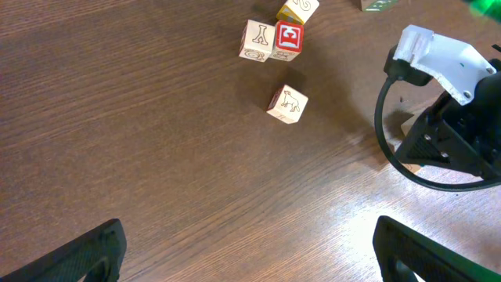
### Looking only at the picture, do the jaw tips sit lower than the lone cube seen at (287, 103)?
yes

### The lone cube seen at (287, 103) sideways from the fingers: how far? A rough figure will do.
4 centimetres right

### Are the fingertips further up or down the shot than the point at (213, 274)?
up

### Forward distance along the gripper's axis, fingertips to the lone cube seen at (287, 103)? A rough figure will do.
~19 centimetres

